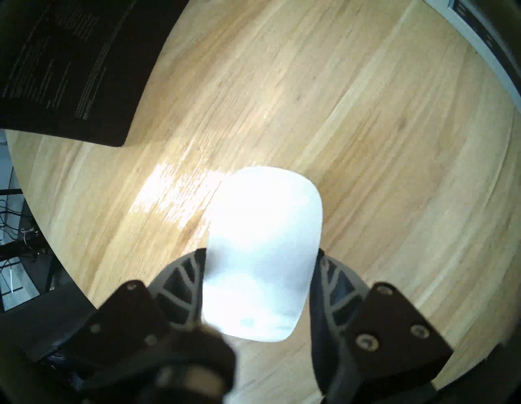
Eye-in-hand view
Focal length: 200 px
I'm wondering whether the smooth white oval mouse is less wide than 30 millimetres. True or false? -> false
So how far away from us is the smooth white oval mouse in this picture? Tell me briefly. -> The depth is 103 millimetres.
